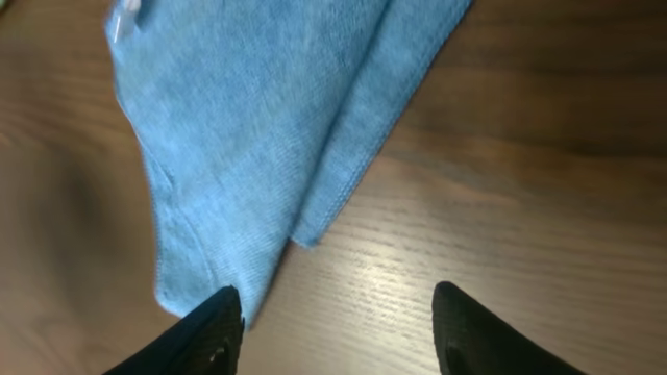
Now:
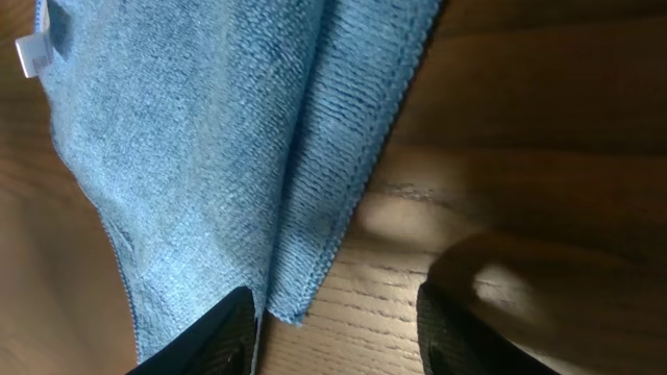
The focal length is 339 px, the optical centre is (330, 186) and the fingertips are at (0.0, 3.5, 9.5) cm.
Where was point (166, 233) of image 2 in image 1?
[219, 175]
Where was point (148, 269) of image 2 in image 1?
[190, 205]
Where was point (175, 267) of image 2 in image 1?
[217, 203]
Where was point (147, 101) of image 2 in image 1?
[227, 75]
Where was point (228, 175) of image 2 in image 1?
[293, 131]
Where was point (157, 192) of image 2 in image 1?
[216, 143]
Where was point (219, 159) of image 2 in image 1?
[288, 120]
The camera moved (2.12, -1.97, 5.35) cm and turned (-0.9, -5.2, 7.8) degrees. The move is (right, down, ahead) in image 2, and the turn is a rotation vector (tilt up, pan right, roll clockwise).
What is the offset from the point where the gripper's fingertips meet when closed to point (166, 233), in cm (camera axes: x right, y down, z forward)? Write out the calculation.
In image 1: (219, 175)
Lens distortion: small
With the camera's turn undone = (219, 175) rotated by (0.9, 5.2, -7.8) degrees = (251, 183)
Disparity in x = 251 − 166 = 85 px
Pixels from centre = 251 − 330 = -79 px
Depth = (focal length × move right − pixels from centre × move ahead) / disparity = (339 × 2.12 − (-79) × 5.35) / 85 = (718.68 − (-422.65)) / 85 = 1141.33 / 85 = 13.4 cm
Right of the camera = (x − centre x) × depth / focal length = (166 − 330) × 13.4 / 339 = -6.5 cm
Down from the camera = (y − centre y) × depth / focal length = (233 − 186) × 13.4 / 339 = 1.9 cm
Offset = (right, down, depth) − fingertips = (-6.5, 1.9, 13.4) − (0.0, 3.5, 9.5) = (-6.5, -1.6, 3.9) cm
Would the fingertips close on that exact spot? no
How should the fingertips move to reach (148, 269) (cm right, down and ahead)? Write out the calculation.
In image 1: (190, 205)
Lens distortion: small
With the camera's turn undone = (190, 205) rotated by (0.9, 5.2, -7.8) degrees = (228, 215)
Disparity in x = 228 − 148 = 80 px
Pixels from centre = 228 − 330 = -102 px
Depth = (focal length × move right − pixels from centre × move ahead) / disparity = (339 × 2.12 − (-102) × 5.35) / 80 = (718.68 − (-545.7)) / 80 = 1264.38 / 80 = 15.8 cm
Right of the camera = (x − centre x) × depth / focal length = (148 − 330) × 15.8 / 339 = -8.5 cm
Down from the camera = (y − centre y) × depth / focal length = (269 − 186) × 15.8 / 339 = 3.9 cm
Offset = (right, down, depth) − fingertips = (-8.5, 3.9, 15.8) − (0.0, 3.5, 9.5) = (-8.5, 0.4, 6.3) cm
Would the fingertips close on that exact spot? no
